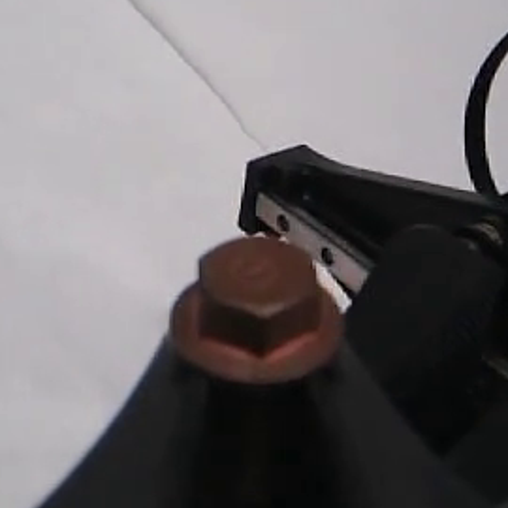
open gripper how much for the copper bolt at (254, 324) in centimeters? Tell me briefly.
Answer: About 1.8 centimetres across.
